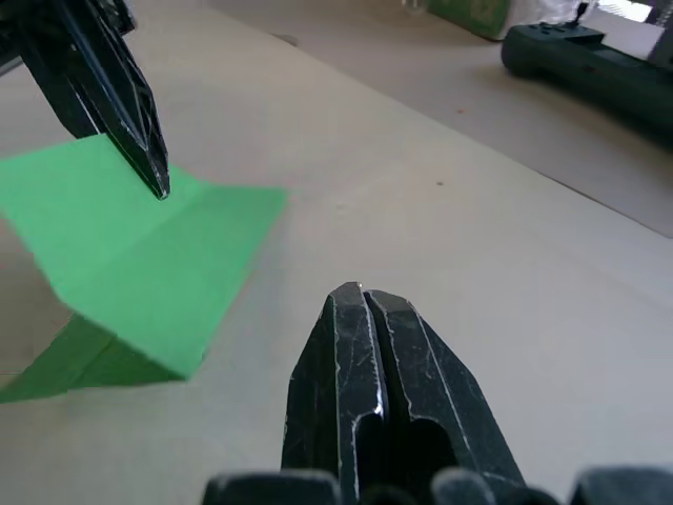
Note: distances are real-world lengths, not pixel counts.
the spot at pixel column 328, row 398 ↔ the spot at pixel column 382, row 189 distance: 6.7 inches
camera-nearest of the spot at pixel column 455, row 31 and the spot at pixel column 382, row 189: The spot at pixel column 382, row 189
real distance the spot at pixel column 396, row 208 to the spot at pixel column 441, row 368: 6.0 inches
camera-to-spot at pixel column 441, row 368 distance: 2.6 inches
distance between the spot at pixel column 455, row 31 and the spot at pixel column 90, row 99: 14.8 inches
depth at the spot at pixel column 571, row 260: 7.7 inches
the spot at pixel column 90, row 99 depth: 5.6 inches
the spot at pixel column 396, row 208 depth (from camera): 8.3 inches
